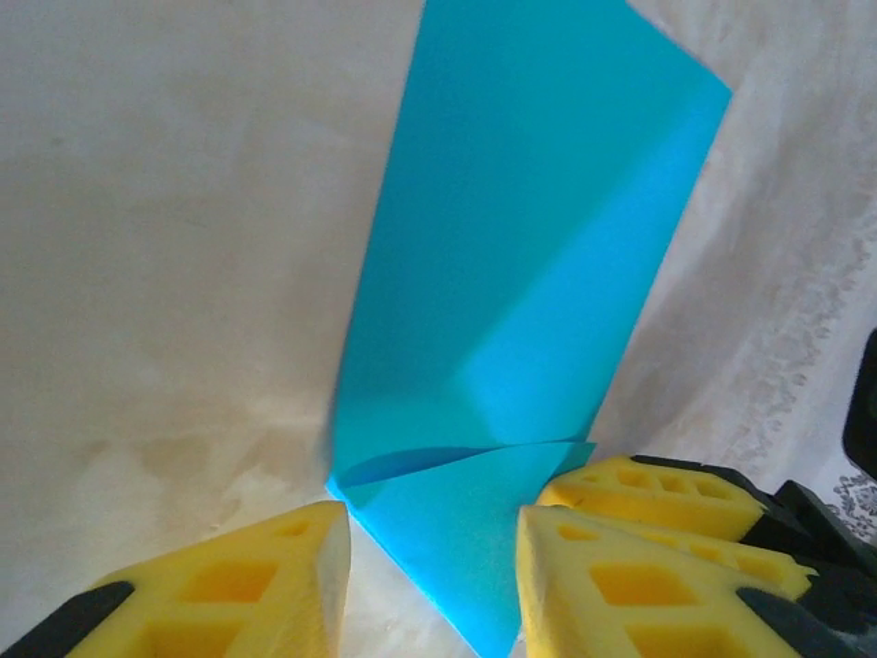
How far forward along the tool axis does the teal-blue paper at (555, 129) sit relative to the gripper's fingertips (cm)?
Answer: Approximately 4.2 cm.
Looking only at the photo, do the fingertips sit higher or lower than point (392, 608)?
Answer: Higher.
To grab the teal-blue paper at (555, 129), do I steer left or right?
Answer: Right.
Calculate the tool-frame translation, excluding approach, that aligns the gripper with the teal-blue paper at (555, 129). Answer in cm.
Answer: 2.3 cm right, then 6.2 cm up.
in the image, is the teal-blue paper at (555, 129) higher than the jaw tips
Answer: Yes.
